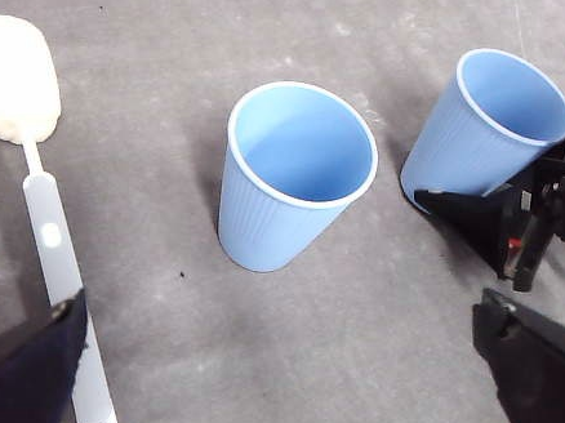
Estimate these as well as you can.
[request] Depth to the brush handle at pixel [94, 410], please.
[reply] 0.310 meters
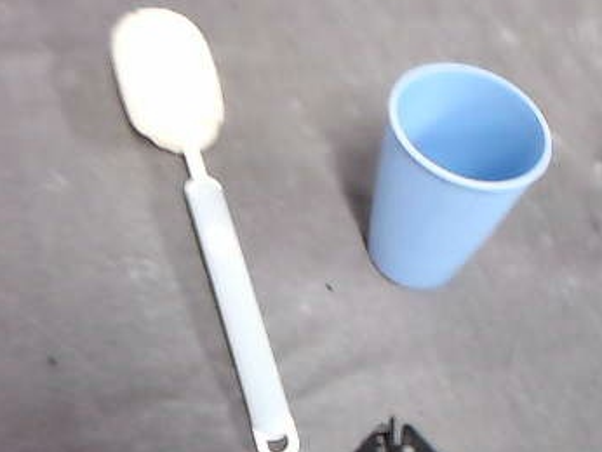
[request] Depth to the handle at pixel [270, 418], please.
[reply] 0.381 meters
